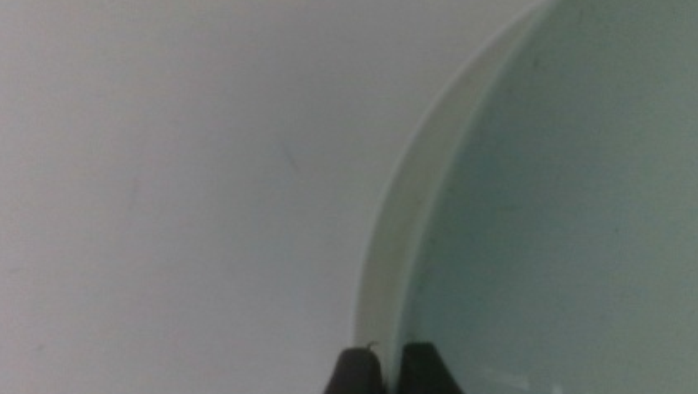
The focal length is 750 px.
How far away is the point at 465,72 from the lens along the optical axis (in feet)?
0.637

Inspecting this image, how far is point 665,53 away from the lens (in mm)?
147

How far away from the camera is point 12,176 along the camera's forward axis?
0.582 feet

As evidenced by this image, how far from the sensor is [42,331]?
0.181 meters

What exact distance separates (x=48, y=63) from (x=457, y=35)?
3.97 inches

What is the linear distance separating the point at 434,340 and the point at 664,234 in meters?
0.052

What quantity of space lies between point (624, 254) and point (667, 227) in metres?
0.011

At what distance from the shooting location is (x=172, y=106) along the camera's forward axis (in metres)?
0.184

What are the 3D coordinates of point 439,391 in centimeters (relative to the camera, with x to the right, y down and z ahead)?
(1.2, 2.6, 9.9)

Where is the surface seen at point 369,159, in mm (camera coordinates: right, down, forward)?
(5, -10, 193)

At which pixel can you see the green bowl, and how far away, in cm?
(662,214), 15.1 cm

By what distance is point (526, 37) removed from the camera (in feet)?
0.478

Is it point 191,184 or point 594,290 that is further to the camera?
point 191,184

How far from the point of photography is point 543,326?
148 mm

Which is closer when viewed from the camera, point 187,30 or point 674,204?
point 674,204

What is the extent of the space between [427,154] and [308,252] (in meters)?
0.039

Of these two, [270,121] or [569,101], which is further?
[270,121]

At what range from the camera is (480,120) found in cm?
14.3
